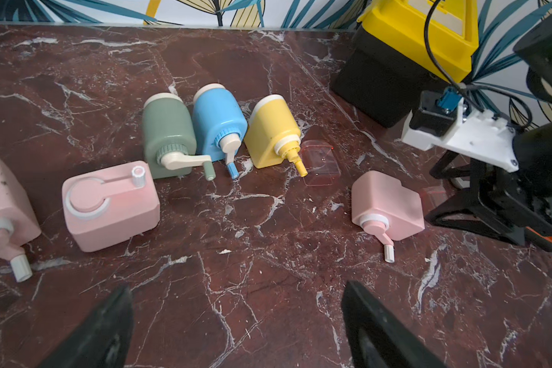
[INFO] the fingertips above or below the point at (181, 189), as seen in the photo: below
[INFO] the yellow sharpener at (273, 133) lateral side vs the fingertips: right
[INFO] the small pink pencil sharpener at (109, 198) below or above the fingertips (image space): above
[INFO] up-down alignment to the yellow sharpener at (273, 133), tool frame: 1.9 in down
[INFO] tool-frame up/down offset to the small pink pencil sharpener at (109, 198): 2.2 in down
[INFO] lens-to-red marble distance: 11.9 in
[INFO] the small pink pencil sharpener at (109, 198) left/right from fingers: 4.6 in to the left
